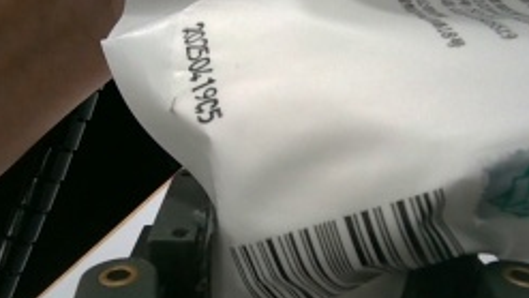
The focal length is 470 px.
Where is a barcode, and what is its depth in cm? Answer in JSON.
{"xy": [311, 262], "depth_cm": 7.4}
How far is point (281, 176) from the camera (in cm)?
7.5
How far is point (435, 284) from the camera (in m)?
0.078
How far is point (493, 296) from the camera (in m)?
0.066
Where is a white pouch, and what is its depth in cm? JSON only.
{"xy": [412, 80], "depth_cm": 7.2}
